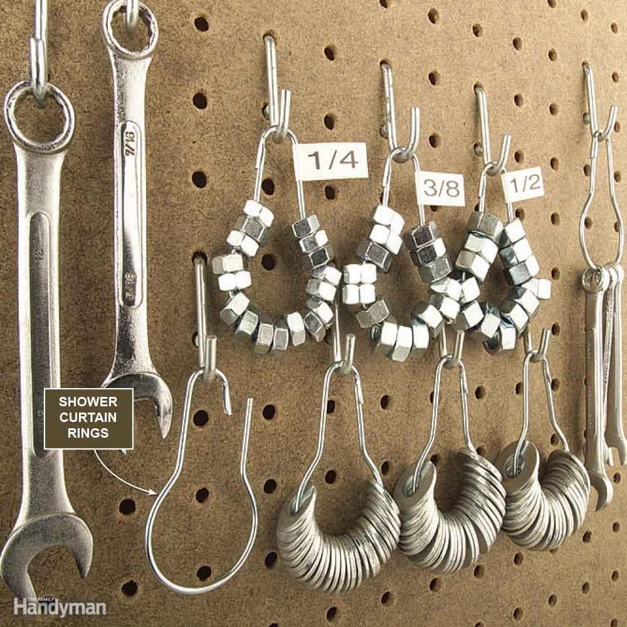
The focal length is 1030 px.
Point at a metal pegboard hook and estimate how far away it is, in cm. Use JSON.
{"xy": [273, 101], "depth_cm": 38.8}
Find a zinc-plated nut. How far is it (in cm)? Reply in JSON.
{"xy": [421, 236], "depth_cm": 40.6}
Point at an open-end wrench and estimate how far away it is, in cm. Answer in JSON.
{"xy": [596, 384], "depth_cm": 46.2}
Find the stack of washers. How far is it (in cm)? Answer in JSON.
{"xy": [455, 523], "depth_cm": 42.0}
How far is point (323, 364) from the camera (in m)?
0.409
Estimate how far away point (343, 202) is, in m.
0.411
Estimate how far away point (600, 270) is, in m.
0.463
